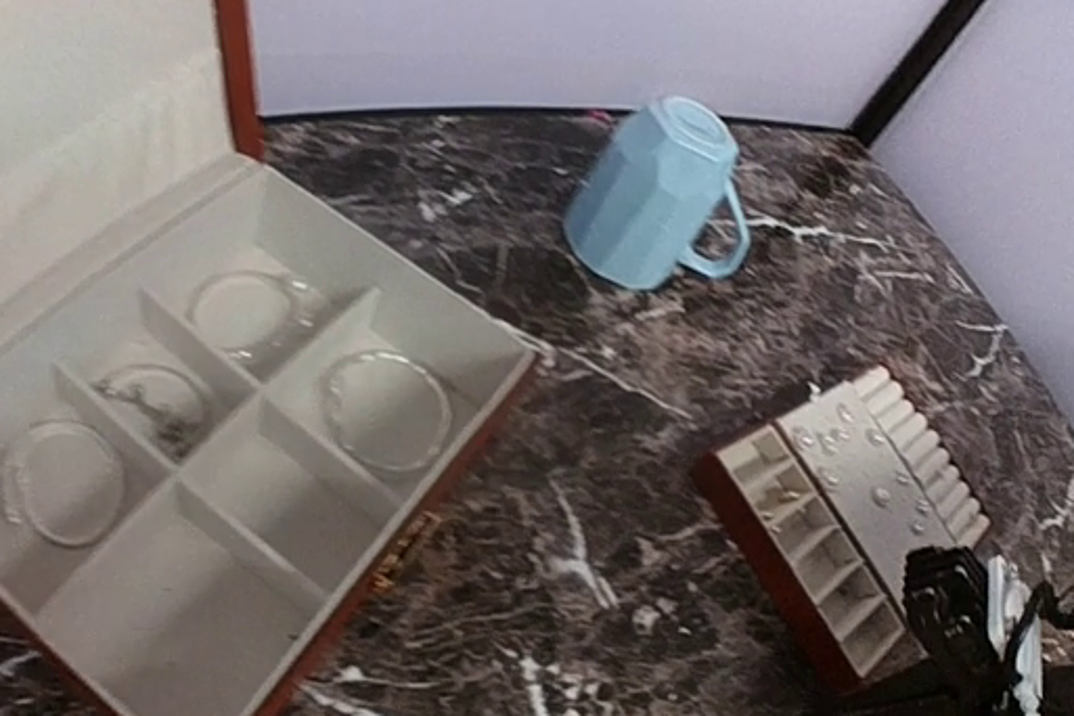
1. If the camera were pointing due south, would the pale blue mug at (645, 202) be east or west of the jewelry at (379, 394)?
West.
2. Suppose wrapping paper unrolled sideways across the frame reached the pale blue mug at (645, 202) first and the jewelry at (379, 394) second. Which edge, right or left, did it start at?
Right.
3. Would cropping away the right half of the photo leave the part of the box at (176, 405) in it?
Yes.
